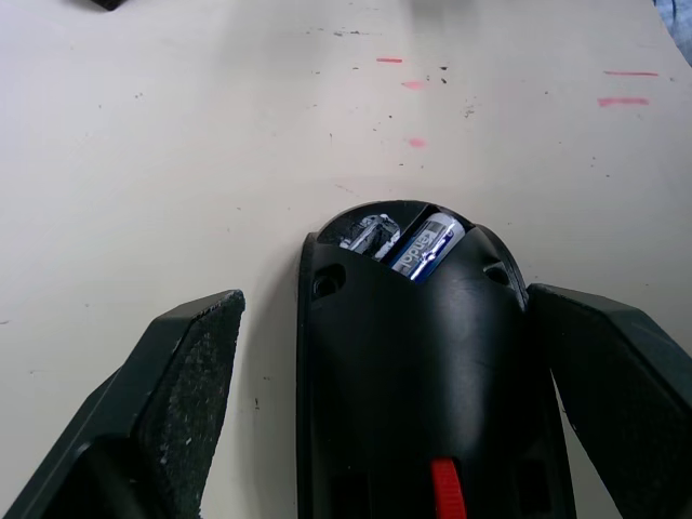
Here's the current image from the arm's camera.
1. Judging from the image, how far is the battery seen at [427, 247] from the surface at [407, 381]? Reply in plain English.
The actual distance between the battery seen at [427, 247] and the surface at [407, 381] is close to 3.9 cm.
2. How long would a straight line from the surface at [222, 220] to the surface at [663, 41] be? Reply in plain English.
distance from the surface at [222, 220] to the surface at [663, 41] is roughly 22.0 cm
3. Estimate depth: the battery seen at [427, 247]. Reply in plain English.
The battery seen at [427, 247] sits 11.6 cm from the camera.
4. Would you say the surface at [355, 147] is behind the surface at [235, 498], depth-wise, from the camera's view?
Yes
